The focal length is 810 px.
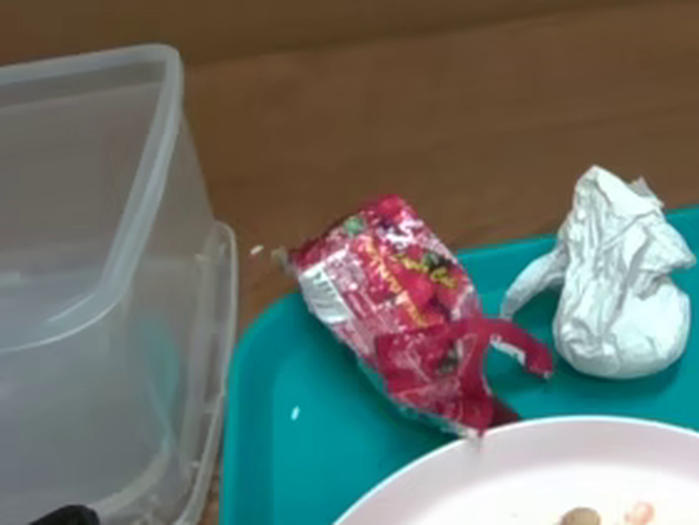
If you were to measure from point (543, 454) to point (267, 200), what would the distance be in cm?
24.0

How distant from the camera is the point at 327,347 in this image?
34.6cm

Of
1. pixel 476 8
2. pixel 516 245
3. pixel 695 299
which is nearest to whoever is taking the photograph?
pixel 695 299

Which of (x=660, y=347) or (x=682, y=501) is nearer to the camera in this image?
(x=682, y=501)

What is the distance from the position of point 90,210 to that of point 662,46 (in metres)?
0.367

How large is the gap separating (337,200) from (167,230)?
0.542 ft

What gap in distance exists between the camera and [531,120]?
0.471 metres

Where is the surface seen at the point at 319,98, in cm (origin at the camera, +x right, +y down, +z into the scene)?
(-1.7, -10.8, 54.4)

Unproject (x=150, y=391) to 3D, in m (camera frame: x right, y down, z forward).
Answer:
(-0.059, 0.039, 0.260)

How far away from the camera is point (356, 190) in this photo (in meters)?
0.447

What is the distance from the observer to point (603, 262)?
28.3 cm

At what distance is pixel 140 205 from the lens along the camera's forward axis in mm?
266

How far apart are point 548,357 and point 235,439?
0.119 meters

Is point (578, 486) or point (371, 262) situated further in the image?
point (371, 262)

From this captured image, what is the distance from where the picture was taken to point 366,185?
448mm

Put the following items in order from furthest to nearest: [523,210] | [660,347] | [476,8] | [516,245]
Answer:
[476,8]
[523,210]
[516,245]
[660,347]

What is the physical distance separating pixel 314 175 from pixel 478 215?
0.107 metres

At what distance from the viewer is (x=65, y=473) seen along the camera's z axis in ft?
0.857

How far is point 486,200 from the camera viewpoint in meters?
0.415

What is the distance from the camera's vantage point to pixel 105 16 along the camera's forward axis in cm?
60.8

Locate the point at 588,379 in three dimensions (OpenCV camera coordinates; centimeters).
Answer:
(9.2, 4.5, 30.0)

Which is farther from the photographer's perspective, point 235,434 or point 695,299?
point 695,299

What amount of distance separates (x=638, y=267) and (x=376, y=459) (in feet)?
0.389
